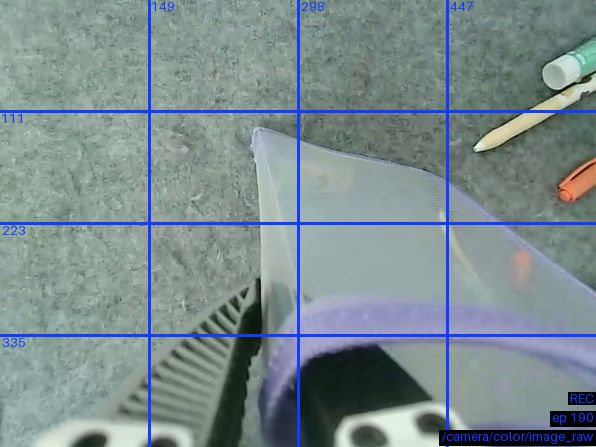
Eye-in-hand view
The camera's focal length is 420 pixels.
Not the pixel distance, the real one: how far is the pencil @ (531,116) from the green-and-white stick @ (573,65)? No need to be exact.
The distance separating the pencil @ (531,116) and the green-and-white stick @ (573,65) is roughly 42 mm.
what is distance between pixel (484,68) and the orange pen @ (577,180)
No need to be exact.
The Euclidean distance from pixel (484,68) to the orange pen @ (577,180) measures 102 mm.
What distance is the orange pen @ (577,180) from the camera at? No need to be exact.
Seen from the camera, the orange pen @ (577,180) lies at a depth of 297 mm.
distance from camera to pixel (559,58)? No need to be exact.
The camera depth at pixel (559,58) is 292 mm.
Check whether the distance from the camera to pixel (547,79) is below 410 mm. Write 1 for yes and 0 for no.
1
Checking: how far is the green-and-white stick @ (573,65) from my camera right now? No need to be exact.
The camera depth at the green-and-white stick @ (573,65) is 287 mm.
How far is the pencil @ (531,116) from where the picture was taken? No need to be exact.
Seen from the camera, the pencil @ (531,116) lies at a depth of 293 mm.
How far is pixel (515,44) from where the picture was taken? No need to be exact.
As far as I can tell, pixel (515,44) is 299 mm from the camera.
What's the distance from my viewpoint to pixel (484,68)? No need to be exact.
Along the camera's viewing axis, pixel (484,68) is 297 mm out.
